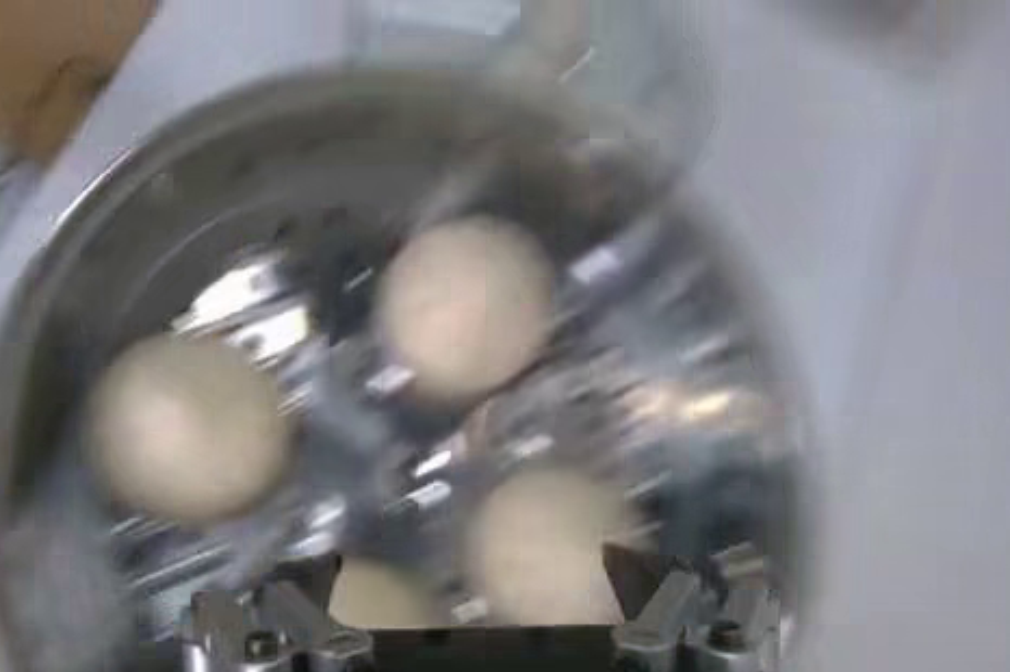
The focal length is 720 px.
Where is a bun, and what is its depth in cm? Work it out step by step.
Pixel: (467, 306)
Opposite edges: (392, 353), (541, 256)
Size in pixels = √((541 − 392)² + (353 − 256)²) = 178 px
Real size ≈ 7.7 cm
Distance = focal length × real size / size in pixels = 720 × 7.7 / 178 = 31.1 cm
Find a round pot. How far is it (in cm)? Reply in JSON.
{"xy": [63, 369], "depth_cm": 26.3}
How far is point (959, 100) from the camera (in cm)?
65.5
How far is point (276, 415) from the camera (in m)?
0.283
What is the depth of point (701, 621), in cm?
17.1
